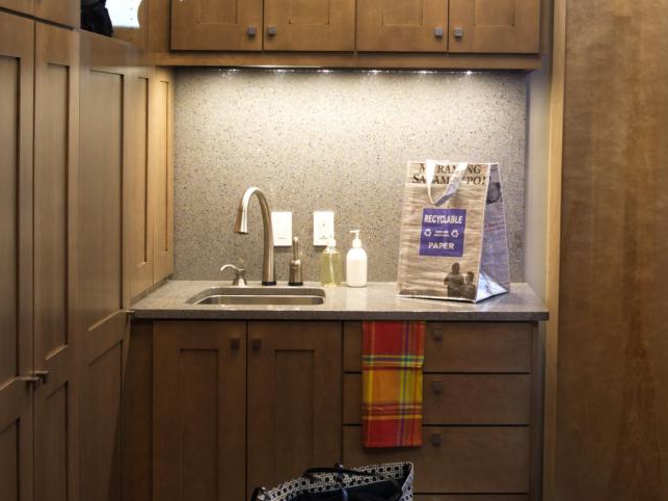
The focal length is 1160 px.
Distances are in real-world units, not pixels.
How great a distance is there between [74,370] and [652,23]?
2466 millimetres

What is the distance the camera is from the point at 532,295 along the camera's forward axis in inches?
159

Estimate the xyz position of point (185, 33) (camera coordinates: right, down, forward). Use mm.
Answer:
(-498, -732, 3948)

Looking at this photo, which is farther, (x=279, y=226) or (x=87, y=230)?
(x=279, y=226)

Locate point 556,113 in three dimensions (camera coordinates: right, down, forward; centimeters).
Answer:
(82, -50, 421)

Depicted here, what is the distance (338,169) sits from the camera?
4303 mm

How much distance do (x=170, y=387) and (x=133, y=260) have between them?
1.39ft

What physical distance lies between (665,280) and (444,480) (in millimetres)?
1219

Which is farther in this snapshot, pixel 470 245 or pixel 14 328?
pixel 470 245

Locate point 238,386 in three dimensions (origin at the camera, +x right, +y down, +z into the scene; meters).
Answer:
(-0.30, 0.43, 3.77)

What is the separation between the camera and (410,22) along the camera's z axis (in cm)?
391

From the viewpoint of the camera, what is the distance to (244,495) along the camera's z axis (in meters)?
3.79

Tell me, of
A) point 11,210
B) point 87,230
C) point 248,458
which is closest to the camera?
point 11,210

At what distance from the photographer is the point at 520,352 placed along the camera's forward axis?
3729mm

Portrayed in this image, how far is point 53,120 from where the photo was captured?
286 centimetres

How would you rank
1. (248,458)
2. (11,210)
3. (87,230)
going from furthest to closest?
(248,458)
(87,230)
(11,210)

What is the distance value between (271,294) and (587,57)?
4.79 ft

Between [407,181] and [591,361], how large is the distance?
1023mm

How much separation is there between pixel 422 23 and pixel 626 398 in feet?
5.34

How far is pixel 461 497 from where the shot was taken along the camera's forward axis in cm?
376

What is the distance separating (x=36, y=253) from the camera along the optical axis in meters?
2.78

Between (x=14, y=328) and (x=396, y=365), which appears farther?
(x=396, y=365)

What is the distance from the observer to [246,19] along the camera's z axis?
3929 mm
